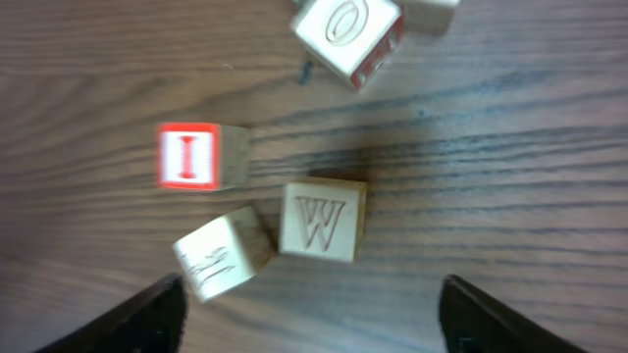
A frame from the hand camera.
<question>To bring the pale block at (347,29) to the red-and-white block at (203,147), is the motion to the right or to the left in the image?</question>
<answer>left</answer>
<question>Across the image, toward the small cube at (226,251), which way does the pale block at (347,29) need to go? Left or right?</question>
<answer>left</answer>
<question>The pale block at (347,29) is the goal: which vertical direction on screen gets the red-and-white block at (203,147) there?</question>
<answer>up</answer>
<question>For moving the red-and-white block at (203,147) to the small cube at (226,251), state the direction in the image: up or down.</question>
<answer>down</answer>
